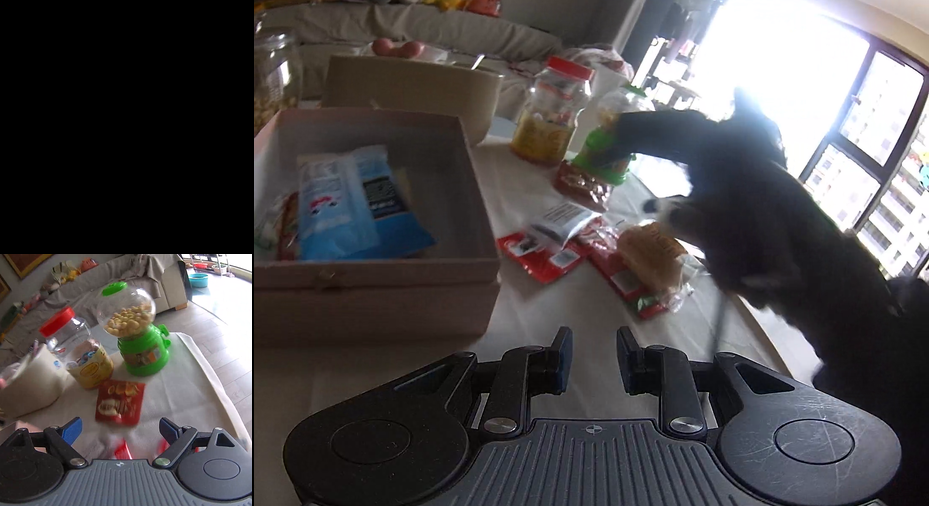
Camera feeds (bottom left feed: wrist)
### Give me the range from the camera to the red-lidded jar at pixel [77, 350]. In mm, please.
226 millimetres

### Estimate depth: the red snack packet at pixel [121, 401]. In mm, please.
212 millimetres

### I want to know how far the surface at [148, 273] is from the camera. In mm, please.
1015 millimetres

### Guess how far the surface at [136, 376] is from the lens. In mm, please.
253 millimetres

